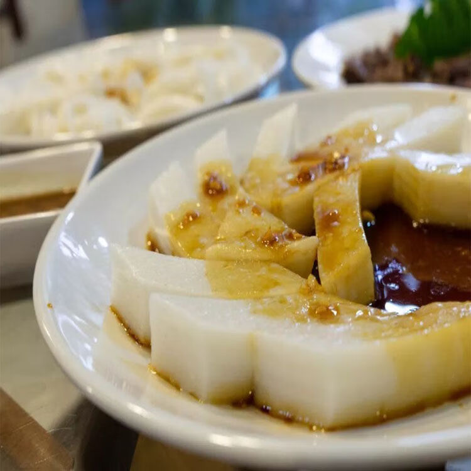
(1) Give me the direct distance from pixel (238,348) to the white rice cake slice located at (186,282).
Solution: 3.1 centimeters
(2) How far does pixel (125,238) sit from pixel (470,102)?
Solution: 15.0 centimeters
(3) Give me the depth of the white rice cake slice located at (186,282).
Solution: 28.2 centimeters
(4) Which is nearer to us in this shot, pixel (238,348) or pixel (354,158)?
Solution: pixel (238,348)
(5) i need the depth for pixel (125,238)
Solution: 32.0 centimeters
